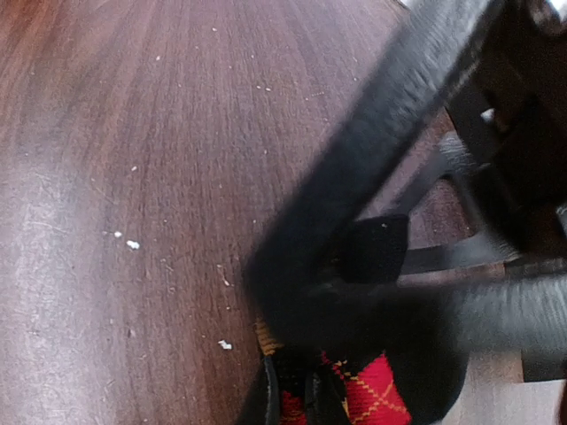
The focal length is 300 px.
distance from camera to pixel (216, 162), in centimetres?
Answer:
12.9 centimetres, roughly.
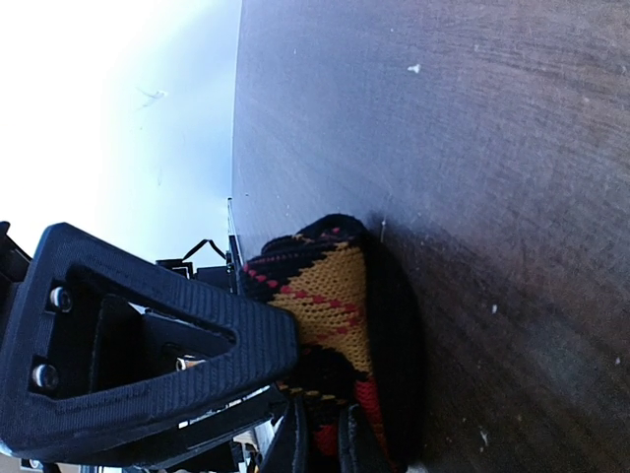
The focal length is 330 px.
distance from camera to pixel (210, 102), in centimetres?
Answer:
55.2 centimetres, roughly.
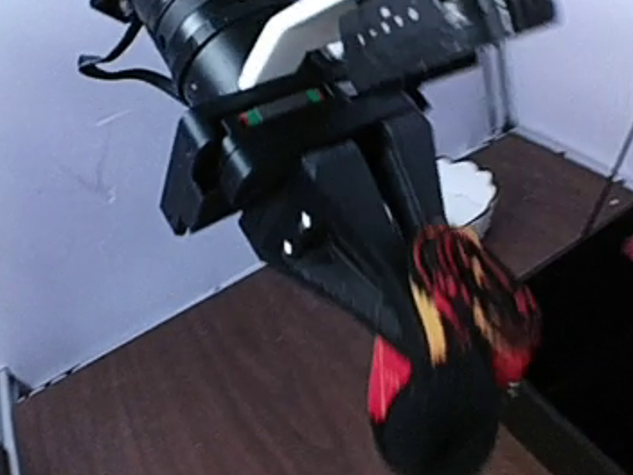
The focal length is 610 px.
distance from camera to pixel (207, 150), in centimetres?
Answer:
17.3 centimetres, roughly.
